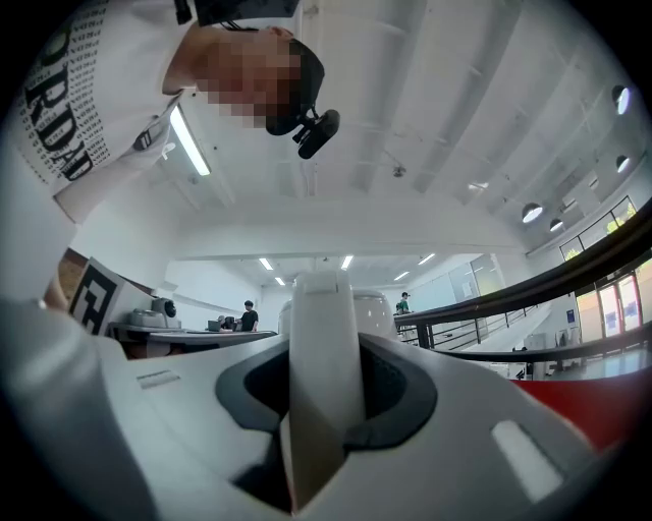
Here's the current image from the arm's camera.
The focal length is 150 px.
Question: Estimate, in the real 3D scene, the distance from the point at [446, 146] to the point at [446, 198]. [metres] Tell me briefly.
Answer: About 1.74 meters, straight-line.

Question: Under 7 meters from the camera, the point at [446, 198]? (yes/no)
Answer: yes

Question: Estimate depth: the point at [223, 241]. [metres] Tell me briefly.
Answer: 2.61 meters from the camera.

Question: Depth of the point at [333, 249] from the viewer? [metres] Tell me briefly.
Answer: Approximately 2.74 meters.

